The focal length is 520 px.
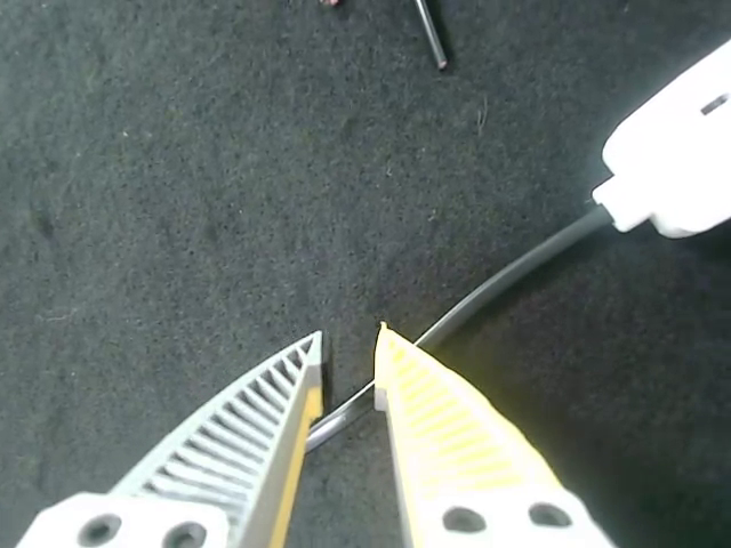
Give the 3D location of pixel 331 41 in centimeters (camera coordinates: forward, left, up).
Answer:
(14.7, 0.6, 6.3)

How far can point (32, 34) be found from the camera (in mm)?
178

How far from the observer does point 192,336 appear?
0.16 metres

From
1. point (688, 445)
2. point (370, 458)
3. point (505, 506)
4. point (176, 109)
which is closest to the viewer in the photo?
point (505, 506)

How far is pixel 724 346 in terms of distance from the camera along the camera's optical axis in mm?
116

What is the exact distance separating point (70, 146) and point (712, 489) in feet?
0.67

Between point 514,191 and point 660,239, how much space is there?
35 millimetres

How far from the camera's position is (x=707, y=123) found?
3.85 inches

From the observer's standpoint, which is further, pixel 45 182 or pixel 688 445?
pixel 45 182

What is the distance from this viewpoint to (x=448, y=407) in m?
0.10

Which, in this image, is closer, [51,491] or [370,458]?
[370,458]

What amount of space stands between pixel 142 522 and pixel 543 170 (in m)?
0.11

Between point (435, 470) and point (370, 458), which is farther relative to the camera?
point (370, 458)

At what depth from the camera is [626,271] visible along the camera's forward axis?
0.401 ft

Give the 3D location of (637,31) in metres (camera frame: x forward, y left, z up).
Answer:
(0.124, -0.068, 0.056)

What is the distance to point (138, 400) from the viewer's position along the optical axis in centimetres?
16.0

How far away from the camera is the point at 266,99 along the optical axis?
0.15 m

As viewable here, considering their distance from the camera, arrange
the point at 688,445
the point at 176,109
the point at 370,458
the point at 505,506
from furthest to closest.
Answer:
the point at 176,109 → the point at 370,458 → the point at 688,445 → the point at 505,506

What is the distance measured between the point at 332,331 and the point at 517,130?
71 mm

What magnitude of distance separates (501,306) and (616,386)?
1.23 inches

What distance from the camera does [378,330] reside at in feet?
0.46

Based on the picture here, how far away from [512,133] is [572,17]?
3.1cm

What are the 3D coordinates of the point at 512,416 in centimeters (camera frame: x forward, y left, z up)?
(12.8, -3.9, -3.7)
